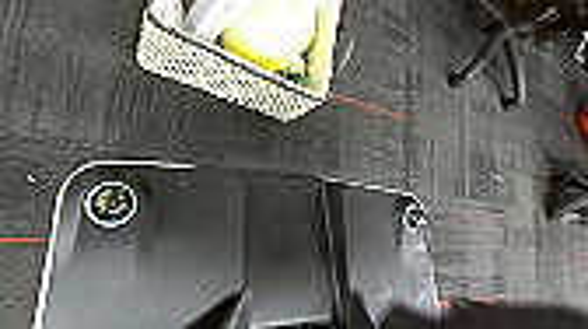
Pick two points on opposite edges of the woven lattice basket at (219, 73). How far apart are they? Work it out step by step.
Physical size ~ 36.7 cm
Edge pixels: (141, 37), (303, 112)
Size in pixels = sqrt((303 - 141)**2 + (112 - 37)**2) = 179 px
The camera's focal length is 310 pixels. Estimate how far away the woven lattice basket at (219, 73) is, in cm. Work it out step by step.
Distance from the camera = focal length * physical size / size in pixels = 310 * 36.7 / 179 = 63.6 cm
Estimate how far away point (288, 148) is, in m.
0.84
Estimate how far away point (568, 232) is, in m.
1.66
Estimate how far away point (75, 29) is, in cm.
60.8
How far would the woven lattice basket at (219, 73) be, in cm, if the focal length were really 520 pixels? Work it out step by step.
Distance from the camera = focal length * physical size / size in pixels = 520 * 36.7 / 179 = 106.6 cm
